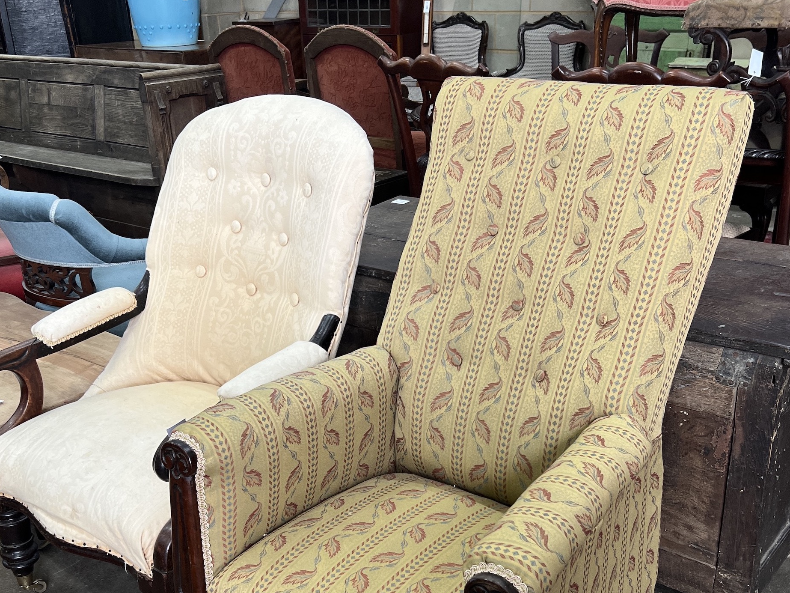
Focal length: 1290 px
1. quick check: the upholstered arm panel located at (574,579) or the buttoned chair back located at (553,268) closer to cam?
upholstered arm panel
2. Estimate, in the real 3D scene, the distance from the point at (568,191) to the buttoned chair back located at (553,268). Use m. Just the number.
0.13
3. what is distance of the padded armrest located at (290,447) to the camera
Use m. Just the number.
2.17
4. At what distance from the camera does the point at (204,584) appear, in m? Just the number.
2.15
